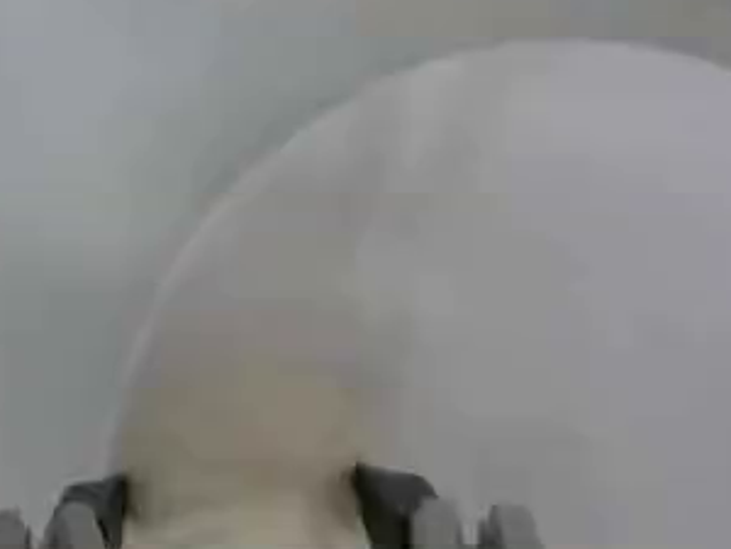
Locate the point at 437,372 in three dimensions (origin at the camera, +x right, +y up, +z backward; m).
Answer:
(0.022, -0.032, -0.267)

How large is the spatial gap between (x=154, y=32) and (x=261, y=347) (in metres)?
0.117

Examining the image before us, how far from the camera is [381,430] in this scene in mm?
259

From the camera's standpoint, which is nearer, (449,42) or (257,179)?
(257,179)

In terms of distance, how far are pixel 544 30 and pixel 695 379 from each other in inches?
5.15

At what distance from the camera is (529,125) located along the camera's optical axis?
10.72 inches

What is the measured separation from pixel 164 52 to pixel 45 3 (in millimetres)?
46

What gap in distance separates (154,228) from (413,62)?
0.355 ft

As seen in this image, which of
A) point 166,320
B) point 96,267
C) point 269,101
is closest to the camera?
point 166,320

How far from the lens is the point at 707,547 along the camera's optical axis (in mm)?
278

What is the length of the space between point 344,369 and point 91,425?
0.083m

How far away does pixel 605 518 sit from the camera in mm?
272

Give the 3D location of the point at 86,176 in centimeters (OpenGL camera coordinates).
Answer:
(-9.4, 3.3, -25.7)

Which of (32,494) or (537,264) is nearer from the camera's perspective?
(32,494)

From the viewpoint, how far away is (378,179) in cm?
25.8

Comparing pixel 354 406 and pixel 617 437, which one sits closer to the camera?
pixel 354 406

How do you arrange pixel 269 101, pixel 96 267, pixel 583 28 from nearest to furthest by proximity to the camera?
pixel 96 267
pixel 269 101
pixel 583 28

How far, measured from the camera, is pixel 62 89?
0.855ft

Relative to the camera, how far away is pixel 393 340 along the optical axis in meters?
0.264

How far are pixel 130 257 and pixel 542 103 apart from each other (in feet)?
0.466

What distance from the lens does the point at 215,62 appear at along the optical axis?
0.274m

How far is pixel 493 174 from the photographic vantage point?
0.272 metres

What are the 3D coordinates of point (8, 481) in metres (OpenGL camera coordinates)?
(-0.113, -0.066, -0.234)
